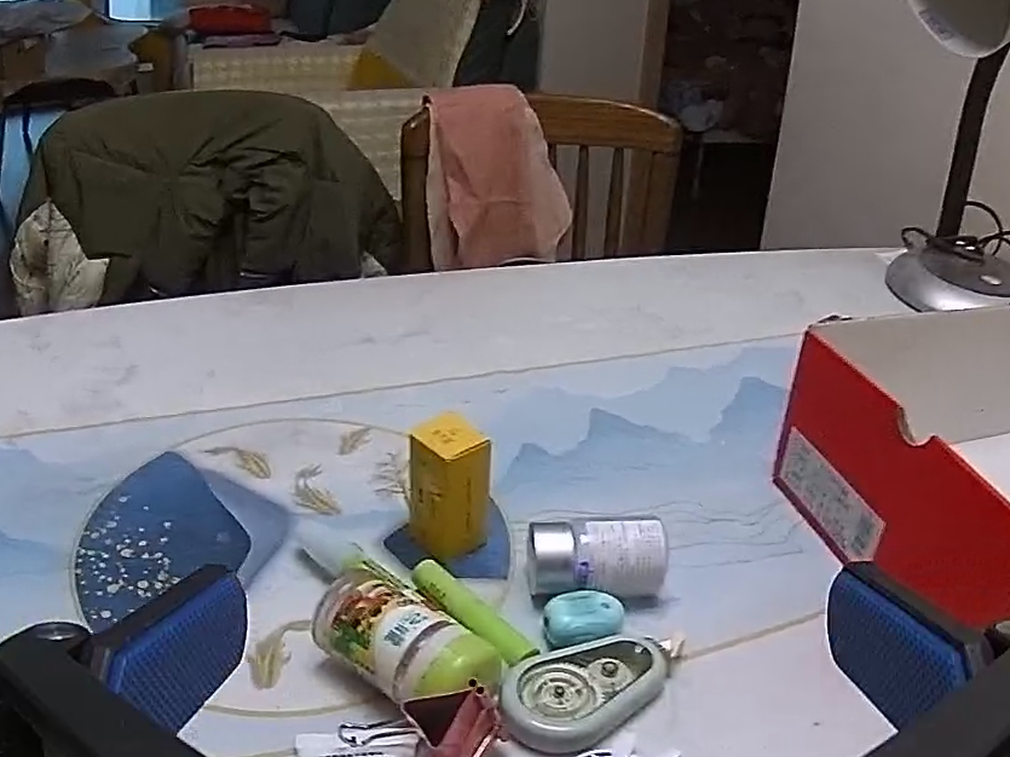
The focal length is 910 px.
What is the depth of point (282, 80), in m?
2.590
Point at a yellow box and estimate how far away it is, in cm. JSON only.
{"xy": [449, 479], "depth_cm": 46.2}
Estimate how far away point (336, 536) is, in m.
0.499
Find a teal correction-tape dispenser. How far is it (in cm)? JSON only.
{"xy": [582, 685], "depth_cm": 39.9}
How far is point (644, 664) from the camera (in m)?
0.413
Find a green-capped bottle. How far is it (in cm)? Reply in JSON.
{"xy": [404, 634], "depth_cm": 37.9}
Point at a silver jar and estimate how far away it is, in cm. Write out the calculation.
Location: (598, 558)
Edges: (588, 515), (591, 589)
Size in the image = sqrt((591 - 588)^2 + (589 - 515)^2) = 74 px
Real size ≈ 3.8 cm
Depth = focal length * real size / size in the image = 910 * 3.8 / 74 = 46.7 cm
